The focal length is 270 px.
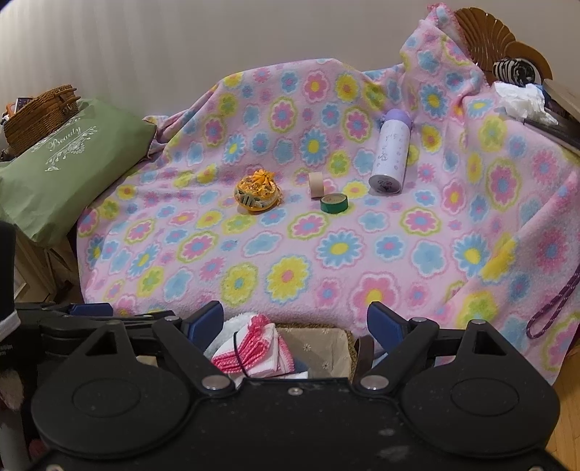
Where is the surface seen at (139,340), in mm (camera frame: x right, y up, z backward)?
(-53, -35, -77)

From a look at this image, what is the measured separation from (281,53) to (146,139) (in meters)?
0.421

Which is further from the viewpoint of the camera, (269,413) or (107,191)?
(107,191)

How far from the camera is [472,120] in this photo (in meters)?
0.344

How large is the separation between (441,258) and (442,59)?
1.317ft

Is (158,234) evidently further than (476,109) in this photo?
Yes

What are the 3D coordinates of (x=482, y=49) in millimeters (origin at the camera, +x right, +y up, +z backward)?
(439, 446, -408)

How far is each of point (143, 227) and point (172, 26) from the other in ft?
1.791

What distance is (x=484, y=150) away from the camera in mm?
312

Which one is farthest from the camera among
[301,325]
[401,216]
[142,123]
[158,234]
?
[142,123]

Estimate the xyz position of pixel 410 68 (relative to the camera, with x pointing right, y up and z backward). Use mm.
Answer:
(231, 345, -439)

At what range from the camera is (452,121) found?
1.352 ft

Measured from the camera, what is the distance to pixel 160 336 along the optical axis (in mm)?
74

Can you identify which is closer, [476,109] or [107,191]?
[476,109]

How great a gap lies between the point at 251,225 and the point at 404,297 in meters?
0.283

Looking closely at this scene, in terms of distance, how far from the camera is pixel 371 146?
53.7 centimetres

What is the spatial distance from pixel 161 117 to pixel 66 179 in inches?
13.55

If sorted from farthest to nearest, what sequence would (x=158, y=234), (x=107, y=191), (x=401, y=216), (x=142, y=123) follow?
(x=142, y=123)
(x=107, y=191)
(x=158, y=234)
(x=401, y=216)

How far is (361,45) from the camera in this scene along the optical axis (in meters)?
0.494

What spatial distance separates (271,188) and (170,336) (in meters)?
0.440

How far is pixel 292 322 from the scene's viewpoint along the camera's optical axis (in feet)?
1.044

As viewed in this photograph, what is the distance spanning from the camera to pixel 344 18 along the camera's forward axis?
0.461 m

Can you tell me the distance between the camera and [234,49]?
1.774 feet
